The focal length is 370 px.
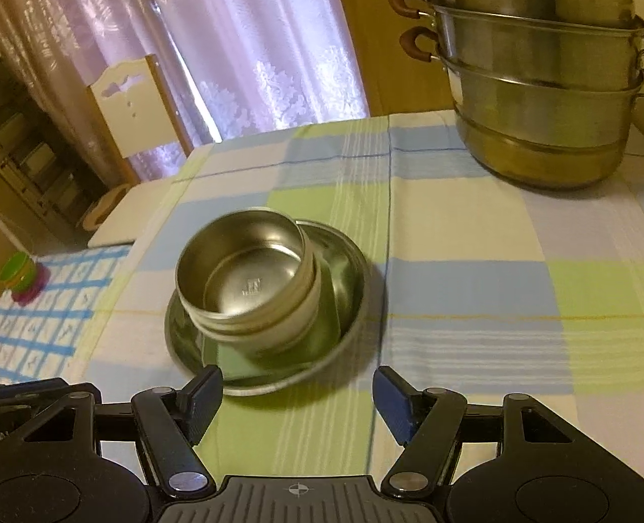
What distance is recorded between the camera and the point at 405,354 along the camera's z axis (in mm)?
316

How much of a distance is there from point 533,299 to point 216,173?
21.02 inches

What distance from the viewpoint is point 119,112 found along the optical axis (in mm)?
1296

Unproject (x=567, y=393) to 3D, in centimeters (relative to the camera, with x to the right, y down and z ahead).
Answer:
(20.7, 10.6, 25.0)

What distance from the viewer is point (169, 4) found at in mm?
1201

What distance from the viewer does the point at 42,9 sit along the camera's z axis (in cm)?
113.1

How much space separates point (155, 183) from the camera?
1.492 meters

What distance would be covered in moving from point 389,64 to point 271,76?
104.8cm

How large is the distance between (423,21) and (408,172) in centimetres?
25.6

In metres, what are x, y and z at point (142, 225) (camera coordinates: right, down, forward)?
(-0.646, -0.136, 1.241)

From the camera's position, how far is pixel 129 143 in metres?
1.395

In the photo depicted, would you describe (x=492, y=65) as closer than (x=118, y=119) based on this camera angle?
Yes

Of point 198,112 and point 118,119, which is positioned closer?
point 118,119

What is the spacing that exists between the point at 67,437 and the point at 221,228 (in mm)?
285

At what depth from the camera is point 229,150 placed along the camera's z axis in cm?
68.6

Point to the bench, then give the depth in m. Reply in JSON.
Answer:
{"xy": [500, 287], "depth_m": 0.340}

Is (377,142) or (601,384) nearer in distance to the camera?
(601,384)

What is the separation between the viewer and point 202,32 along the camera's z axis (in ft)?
4.323
